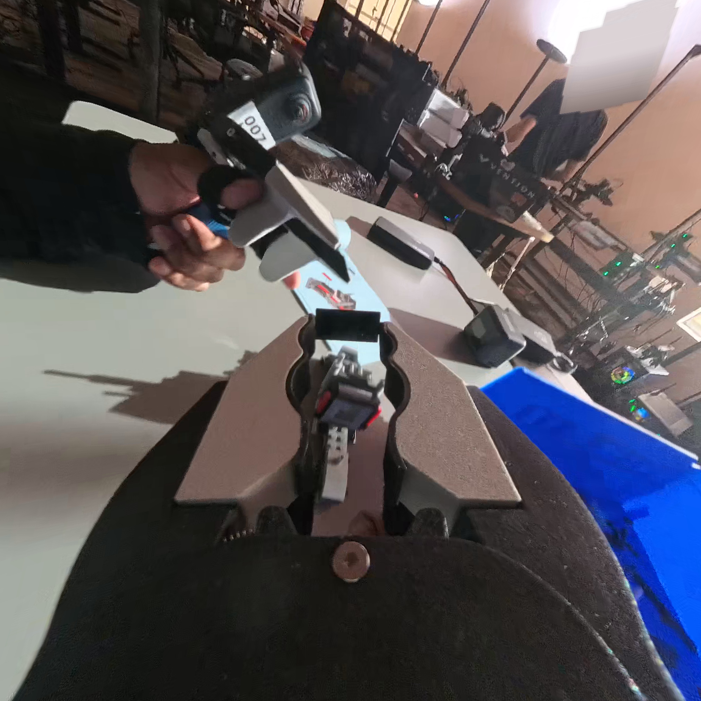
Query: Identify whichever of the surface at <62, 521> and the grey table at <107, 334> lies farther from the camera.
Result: grey table at <107, 334>
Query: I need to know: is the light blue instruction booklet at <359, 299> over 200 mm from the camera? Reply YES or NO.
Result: YES
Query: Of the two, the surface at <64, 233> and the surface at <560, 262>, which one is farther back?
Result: surface at <560, 262>
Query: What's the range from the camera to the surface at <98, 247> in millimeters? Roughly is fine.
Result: 247
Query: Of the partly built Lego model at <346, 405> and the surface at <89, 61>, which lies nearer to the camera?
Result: partly built Lego model at <346, 405>
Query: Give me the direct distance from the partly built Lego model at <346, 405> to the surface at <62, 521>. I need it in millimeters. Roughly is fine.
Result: 167
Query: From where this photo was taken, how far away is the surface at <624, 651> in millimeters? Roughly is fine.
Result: 45
